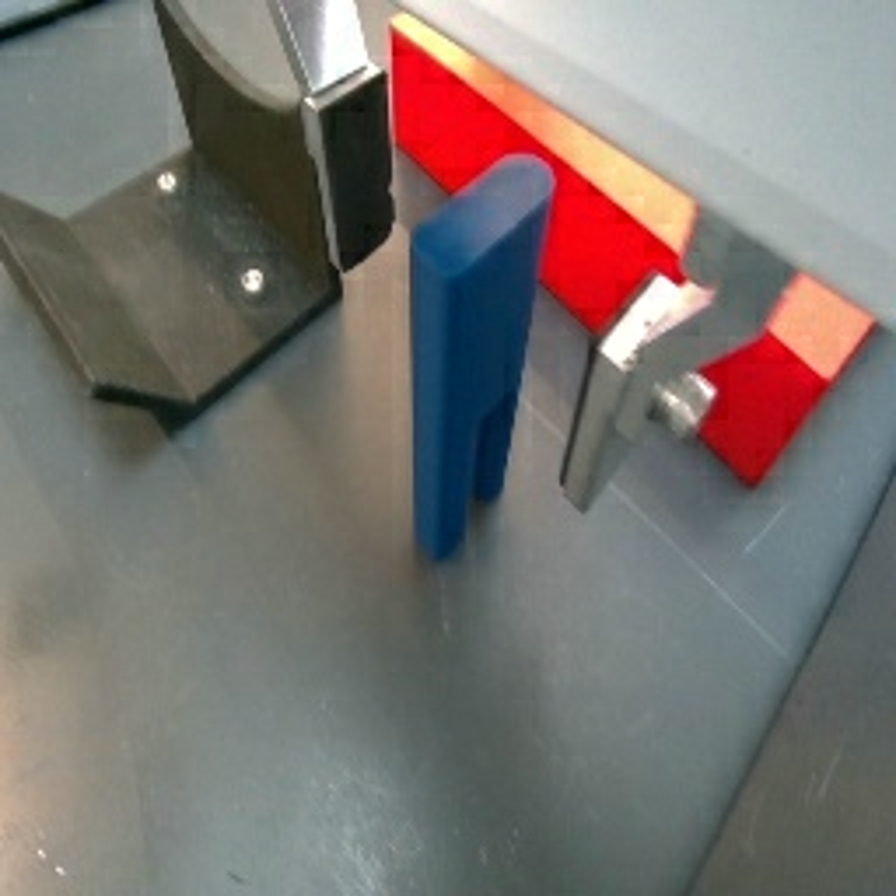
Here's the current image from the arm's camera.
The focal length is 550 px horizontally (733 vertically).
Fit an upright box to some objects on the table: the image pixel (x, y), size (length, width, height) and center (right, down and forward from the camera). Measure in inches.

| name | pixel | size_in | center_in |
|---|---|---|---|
| blue plastic block | [474, 267] | [1.6, 0.6, 4.0] | [0.3, -0.4, 6.4] |

